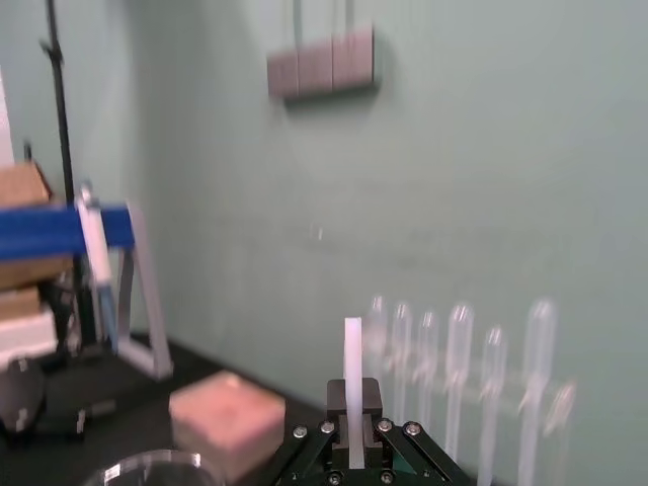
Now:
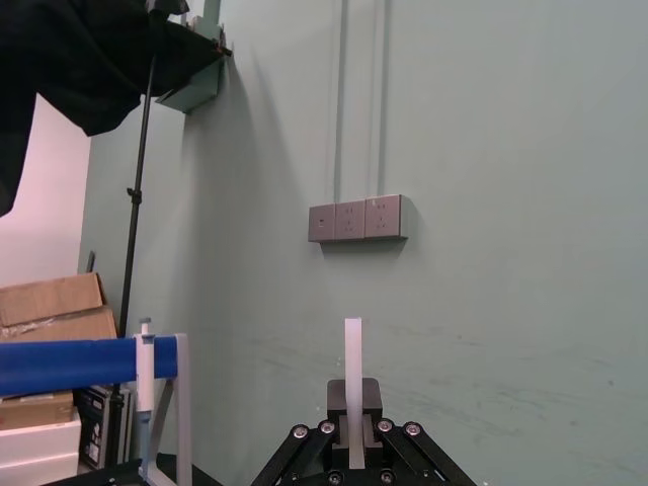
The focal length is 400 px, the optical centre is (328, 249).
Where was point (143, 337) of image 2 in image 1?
[85, 203]
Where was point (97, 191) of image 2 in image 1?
[14, 67]
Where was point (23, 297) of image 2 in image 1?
out of view
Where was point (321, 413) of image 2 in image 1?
[296, 280]
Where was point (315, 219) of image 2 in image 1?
[274, 68]
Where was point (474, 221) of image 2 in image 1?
[458, 52]
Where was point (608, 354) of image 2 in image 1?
[594, 188]
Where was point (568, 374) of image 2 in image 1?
[551, 213]
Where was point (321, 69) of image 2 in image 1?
out of view
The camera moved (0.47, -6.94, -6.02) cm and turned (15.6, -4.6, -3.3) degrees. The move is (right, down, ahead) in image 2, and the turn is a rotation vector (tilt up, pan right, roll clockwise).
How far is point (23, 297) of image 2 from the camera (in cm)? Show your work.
Match in image 1: out of view, so can't triangulate
Depth ≈ 154.1 cm
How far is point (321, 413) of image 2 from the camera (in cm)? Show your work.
Match in image 1: (296, 280)
Lens distortion: small
With the camera's turn undone = (296, 280) rotated by (-15.6, 4.6, 3.3) degrees = (322, 393)
Shift in y = 393 − 413 = -20 px
Pixels from centre = 393 − 249 = 144 px
Depth = (focal length × move down − pixels from centre × move ahead) / shift = (400 × (-6.94) − 144 × (-6.02)) / (-20) = (-2776 − (-866.88)) / (-20) = -1909.12 / (-20) = 95.5 cm
